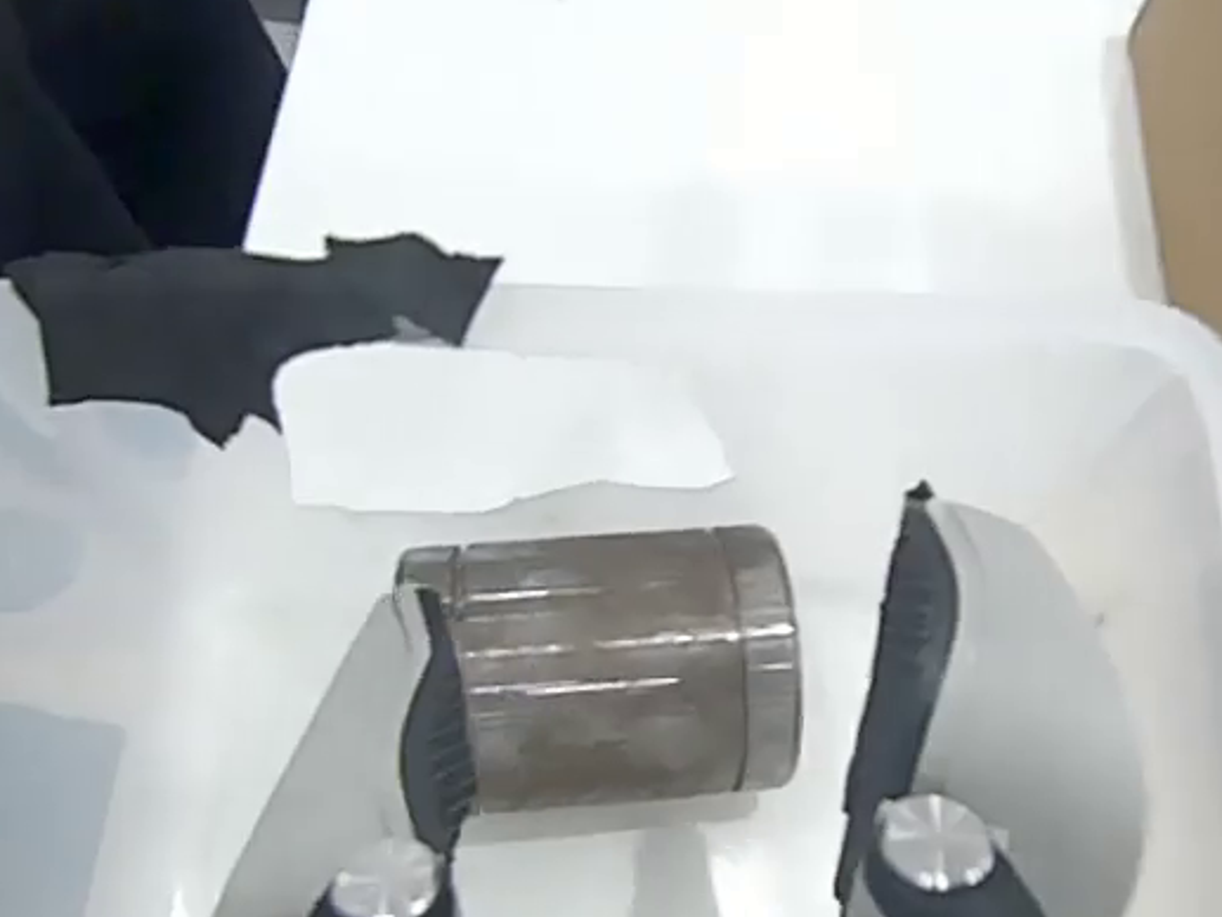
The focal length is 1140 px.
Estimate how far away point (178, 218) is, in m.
0.651
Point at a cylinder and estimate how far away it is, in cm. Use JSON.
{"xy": [622, 670], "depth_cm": 19.0}
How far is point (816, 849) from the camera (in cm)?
23.6
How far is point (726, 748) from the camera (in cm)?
19.8
